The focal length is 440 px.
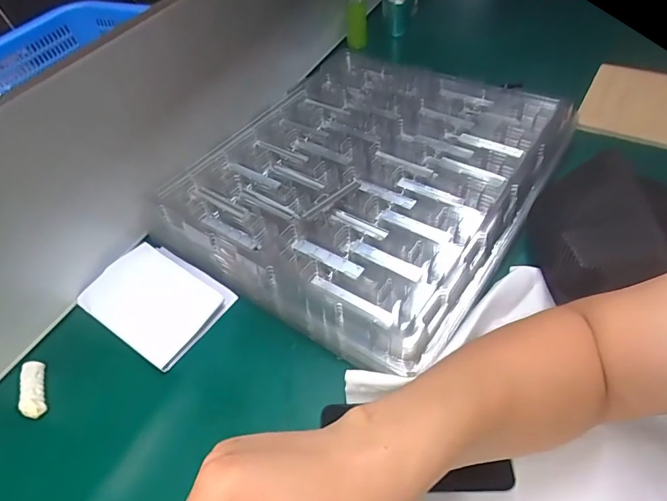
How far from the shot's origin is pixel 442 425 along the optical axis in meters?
0.235

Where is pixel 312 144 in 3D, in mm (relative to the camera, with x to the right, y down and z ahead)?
(-28, -144, 603)

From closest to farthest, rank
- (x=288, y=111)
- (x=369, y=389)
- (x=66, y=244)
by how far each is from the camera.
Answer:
(x=369, y=389)
(x=66, y=244)
(x=288, y=111)

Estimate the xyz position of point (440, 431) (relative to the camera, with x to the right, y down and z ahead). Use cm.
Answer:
(5.6, 9.5, 23.2)

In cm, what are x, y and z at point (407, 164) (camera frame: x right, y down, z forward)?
(9.1, -10.7, 55.0)

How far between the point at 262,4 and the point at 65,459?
0.781 metres

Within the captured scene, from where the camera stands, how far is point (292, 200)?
0.530 meters

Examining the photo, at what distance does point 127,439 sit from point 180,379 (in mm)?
68

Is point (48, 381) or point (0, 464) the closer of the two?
point (0, 464)

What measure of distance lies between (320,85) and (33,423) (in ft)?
1.893

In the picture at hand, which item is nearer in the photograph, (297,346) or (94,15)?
(297,346)

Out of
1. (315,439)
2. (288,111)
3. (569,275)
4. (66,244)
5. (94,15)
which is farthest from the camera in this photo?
(94,15)

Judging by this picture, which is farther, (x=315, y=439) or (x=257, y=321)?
(x=257, y=321)

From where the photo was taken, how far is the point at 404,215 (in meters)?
0.498

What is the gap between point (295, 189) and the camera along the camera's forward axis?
53.5cm

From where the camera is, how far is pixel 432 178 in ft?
1.760

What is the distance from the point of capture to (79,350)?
0.465 meters

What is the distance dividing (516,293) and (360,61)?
0.474 metres

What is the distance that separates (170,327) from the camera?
1.545ft

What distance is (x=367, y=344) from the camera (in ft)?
1.312

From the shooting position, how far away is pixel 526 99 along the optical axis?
23.94 inches

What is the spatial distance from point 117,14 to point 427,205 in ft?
2.384
